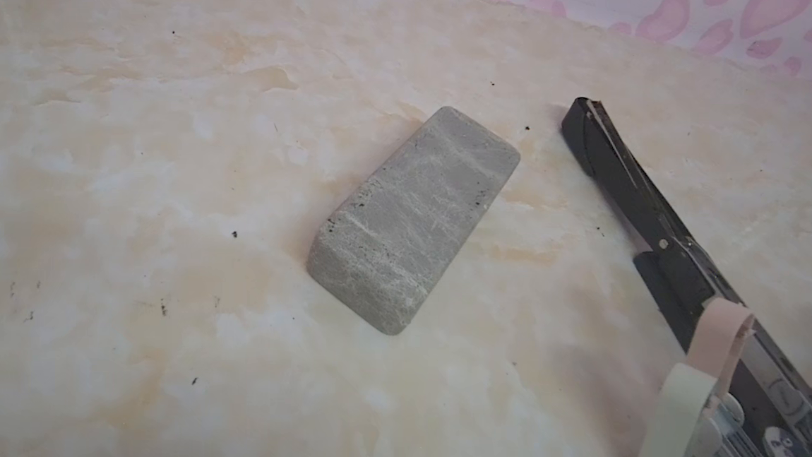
- Relative to the grey speckled block at [390, 240], where is the stapler at [795, 431] along the camera's left/right, up/down and forward/back axes?
- 22.0 centimetres to the right, then 9.7 centimetres down, then 0.2 centimetres forward
- if the fingers only open to 20 centimetres, is the grey speckled block at [390, 240] narrow enough for them?
- yes
